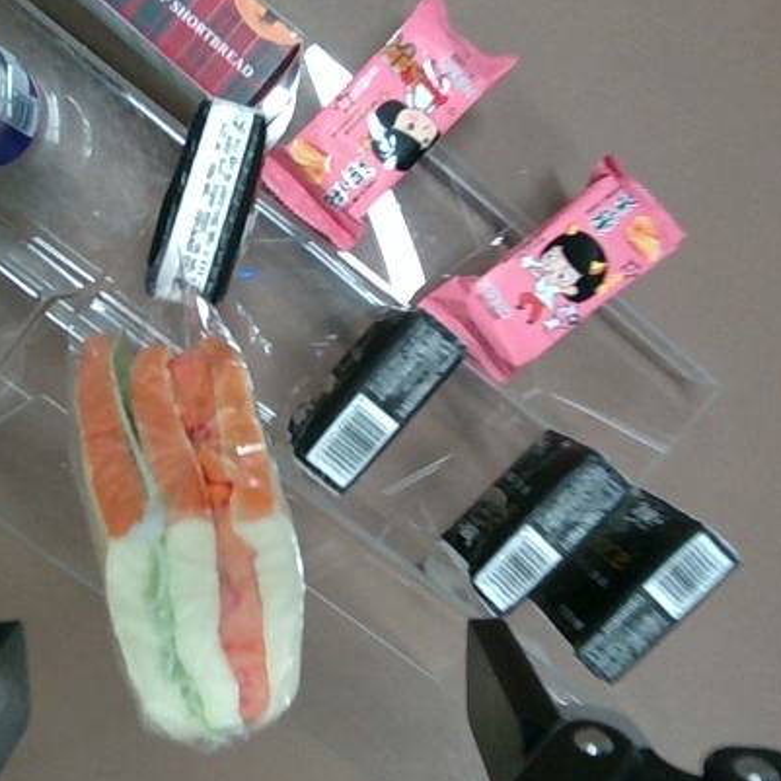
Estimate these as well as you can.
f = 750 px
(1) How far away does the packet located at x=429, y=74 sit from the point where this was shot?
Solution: 340 millimetres
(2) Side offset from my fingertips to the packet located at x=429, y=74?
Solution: 67 millimetres to the right
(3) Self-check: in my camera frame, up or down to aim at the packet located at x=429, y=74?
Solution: up
